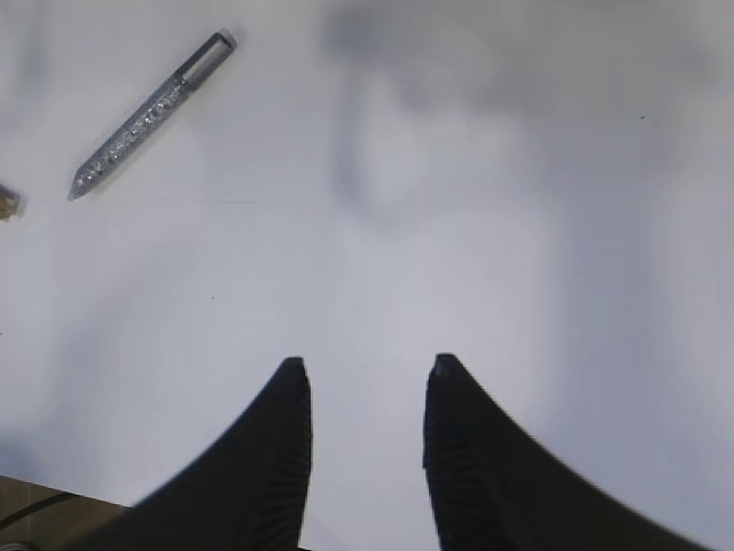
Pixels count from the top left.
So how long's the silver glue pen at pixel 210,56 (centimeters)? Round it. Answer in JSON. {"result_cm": 14}
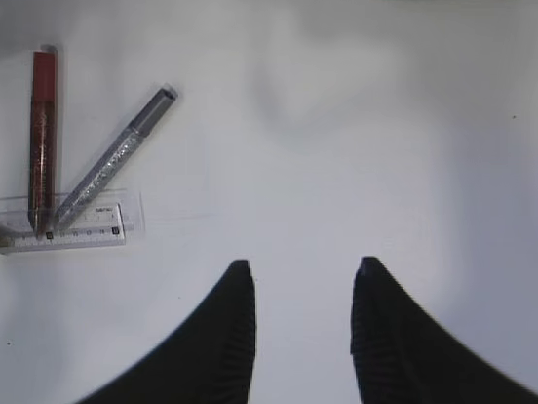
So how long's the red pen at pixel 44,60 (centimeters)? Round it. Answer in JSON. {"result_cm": 13}
